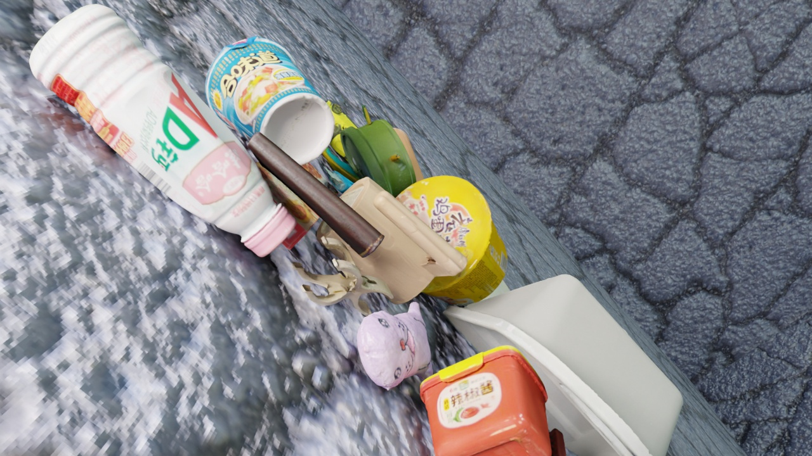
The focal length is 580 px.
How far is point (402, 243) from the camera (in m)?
0.515
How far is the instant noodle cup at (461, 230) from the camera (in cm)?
67.8
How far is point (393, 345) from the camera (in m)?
0.462
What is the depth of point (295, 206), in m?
0.547
